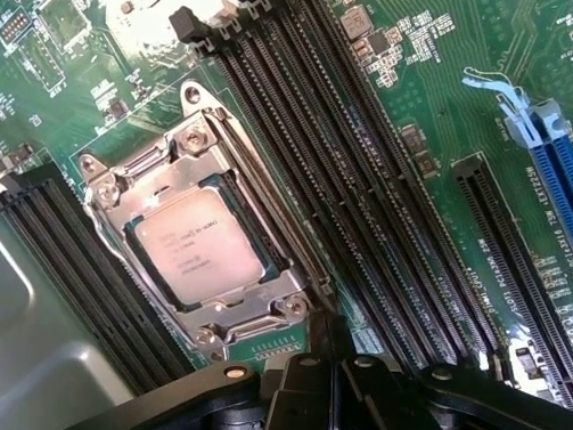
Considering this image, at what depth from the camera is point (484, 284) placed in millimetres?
143

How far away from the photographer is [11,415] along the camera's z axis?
0.592 feet

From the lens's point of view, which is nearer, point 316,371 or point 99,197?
point 316,371

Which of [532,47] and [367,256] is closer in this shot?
[532,47]

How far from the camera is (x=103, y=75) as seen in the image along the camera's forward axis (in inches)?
6.11

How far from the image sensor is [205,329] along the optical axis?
0.589ft

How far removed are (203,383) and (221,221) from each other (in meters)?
0.065

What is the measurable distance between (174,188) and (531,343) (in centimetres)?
12.9

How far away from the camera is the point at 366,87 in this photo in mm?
126

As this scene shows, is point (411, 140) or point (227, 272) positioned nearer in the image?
point (411, 140)

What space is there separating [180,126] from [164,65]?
2.1 cm

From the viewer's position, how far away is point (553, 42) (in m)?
0.111

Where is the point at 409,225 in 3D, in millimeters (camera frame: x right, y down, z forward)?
(38, 3, 140)

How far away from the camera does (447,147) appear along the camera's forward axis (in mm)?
130

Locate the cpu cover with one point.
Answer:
(115, 194)

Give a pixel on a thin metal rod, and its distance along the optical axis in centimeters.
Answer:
(271, 203), 15.0 centimeters

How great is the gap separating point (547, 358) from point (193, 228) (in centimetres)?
12.2

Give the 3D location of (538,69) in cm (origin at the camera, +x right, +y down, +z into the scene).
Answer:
(6.6, -3.8, 11.5)

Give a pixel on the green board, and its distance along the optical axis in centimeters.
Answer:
(425,72), 12.3 centimeters

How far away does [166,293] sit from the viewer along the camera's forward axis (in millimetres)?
178
